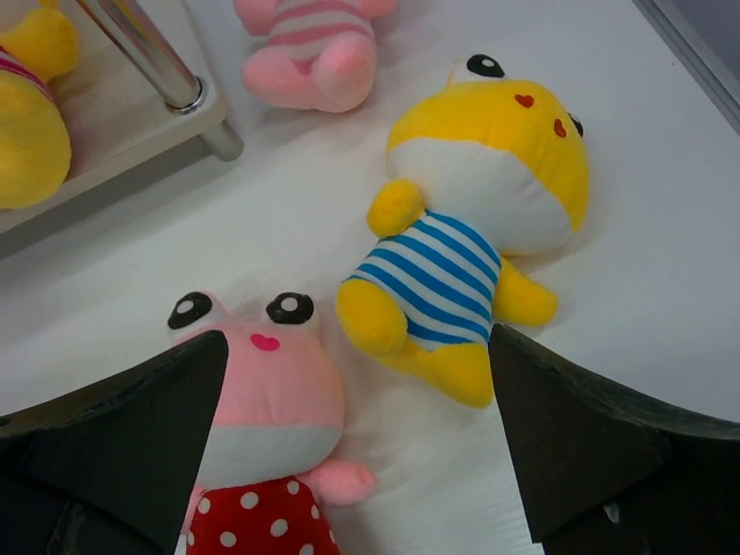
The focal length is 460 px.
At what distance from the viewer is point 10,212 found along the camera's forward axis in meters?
0.30

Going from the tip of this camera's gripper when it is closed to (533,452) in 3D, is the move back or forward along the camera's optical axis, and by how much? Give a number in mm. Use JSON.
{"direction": "back", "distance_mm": 39}

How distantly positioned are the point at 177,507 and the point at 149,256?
27.3cm

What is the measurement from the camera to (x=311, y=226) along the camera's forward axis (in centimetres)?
33.0

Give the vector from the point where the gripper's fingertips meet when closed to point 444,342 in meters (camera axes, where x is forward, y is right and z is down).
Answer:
(0.084, 0.042, 0.012)

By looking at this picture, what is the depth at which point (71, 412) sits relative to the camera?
0.08 meters

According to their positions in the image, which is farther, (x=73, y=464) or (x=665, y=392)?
(x=665, y=392)

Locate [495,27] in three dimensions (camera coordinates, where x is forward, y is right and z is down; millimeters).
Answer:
(350, 95, -196)

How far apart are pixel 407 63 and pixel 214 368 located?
30.1cm

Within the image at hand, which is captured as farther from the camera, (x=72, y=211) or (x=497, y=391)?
(x=72, y=211)

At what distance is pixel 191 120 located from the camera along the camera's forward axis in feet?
0.97

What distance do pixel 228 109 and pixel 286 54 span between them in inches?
3.59

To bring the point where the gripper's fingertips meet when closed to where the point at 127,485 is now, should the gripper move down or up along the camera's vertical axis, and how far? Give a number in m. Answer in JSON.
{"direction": "down", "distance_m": 0.021}

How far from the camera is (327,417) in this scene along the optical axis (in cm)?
23.2

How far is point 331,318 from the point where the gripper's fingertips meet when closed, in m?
0.16

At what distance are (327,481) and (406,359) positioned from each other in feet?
0.26

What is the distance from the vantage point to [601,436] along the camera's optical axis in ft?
0.25

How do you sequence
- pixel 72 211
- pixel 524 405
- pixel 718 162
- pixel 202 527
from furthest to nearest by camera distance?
pixel 72 211
pixel 718 162
pixel 202 527
pixel 524 405

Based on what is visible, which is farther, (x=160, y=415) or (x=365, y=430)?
(x=365, y=430)

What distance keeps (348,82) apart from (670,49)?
0.769 ft

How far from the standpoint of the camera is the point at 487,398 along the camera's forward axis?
22.2 cm

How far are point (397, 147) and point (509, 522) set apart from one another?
0.22 m

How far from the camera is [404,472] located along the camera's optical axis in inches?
10.82

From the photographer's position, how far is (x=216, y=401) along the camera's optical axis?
0.14 meters

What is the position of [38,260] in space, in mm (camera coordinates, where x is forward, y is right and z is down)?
(360, -266, -16)

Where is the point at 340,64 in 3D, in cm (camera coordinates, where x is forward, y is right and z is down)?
(27.6, -1.9, -13.2)

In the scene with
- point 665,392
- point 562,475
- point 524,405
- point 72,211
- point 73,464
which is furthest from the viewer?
point 72,211
